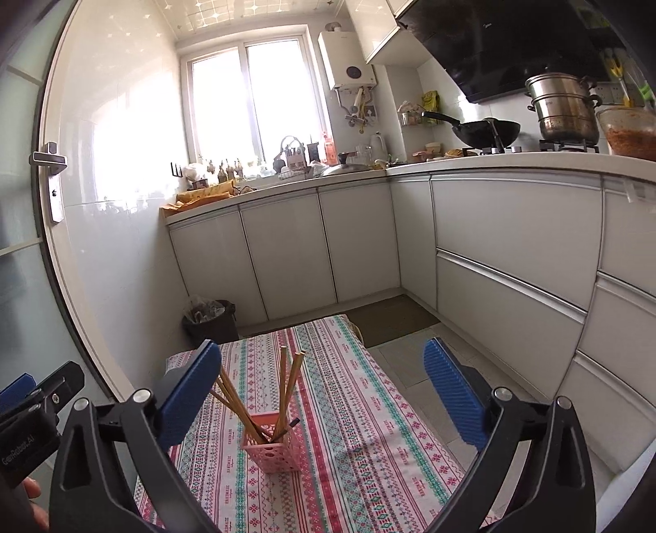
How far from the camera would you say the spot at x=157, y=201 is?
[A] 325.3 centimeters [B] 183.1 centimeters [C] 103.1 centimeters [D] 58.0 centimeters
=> C
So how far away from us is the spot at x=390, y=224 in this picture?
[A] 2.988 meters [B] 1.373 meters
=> B
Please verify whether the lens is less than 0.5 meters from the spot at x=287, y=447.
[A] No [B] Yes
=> B
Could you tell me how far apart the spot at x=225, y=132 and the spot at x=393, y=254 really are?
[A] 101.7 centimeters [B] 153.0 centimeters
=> B
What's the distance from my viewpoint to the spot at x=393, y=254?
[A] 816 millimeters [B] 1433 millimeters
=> B
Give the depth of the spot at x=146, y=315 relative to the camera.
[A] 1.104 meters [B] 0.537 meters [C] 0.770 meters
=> C
